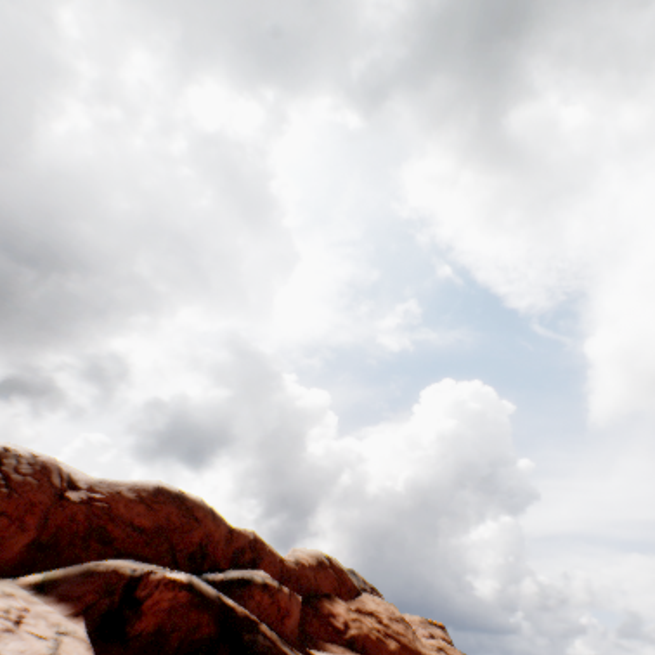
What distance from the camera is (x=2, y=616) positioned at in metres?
16.1

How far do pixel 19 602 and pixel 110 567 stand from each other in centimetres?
279

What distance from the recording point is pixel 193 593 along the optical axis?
19463mm

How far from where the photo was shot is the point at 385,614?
33836 millimetres

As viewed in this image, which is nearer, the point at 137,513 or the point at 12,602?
the point at 12,602

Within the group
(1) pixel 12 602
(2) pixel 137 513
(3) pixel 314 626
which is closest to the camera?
(1) pixel 12 602

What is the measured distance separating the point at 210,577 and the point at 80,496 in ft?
22.3

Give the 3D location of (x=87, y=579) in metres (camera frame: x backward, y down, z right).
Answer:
(-19.56, 8.77, -7.95)

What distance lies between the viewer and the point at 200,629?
747 inches

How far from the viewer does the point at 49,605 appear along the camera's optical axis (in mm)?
18385

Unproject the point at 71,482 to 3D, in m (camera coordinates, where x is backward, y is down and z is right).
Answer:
(-25.85, 7.11, -10.96)

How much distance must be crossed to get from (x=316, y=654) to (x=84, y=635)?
11.8 metres

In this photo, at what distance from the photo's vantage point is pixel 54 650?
1500 centimetres

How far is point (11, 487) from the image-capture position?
23293mm

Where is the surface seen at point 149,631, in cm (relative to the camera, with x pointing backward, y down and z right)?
(-1859, 1024, -570)

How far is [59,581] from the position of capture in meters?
19.5

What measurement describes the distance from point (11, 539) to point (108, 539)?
11.1 ft

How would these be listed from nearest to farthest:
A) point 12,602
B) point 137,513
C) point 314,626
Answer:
point 12,602
point 137,513
point 314,626

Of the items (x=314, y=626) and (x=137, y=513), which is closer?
(x=137, y=513)

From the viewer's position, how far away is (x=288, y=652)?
20464 millimetres

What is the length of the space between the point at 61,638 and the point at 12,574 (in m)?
7.58

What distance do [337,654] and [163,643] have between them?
12.2m
